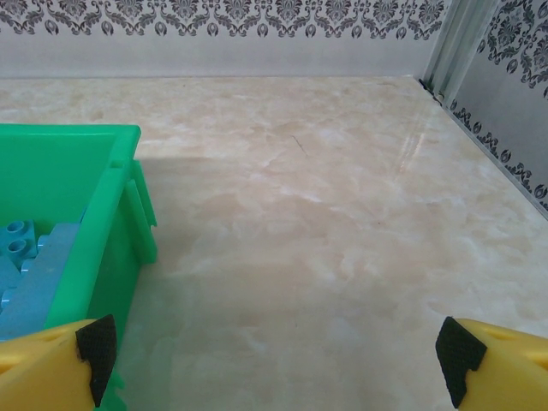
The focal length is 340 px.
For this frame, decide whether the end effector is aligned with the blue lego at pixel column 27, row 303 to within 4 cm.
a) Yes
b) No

b

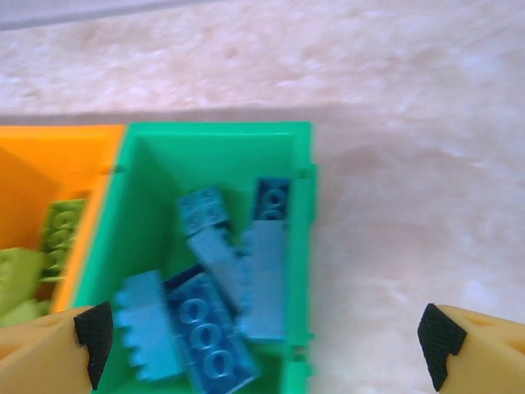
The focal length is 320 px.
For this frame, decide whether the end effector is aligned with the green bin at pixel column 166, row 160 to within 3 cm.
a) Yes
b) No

b

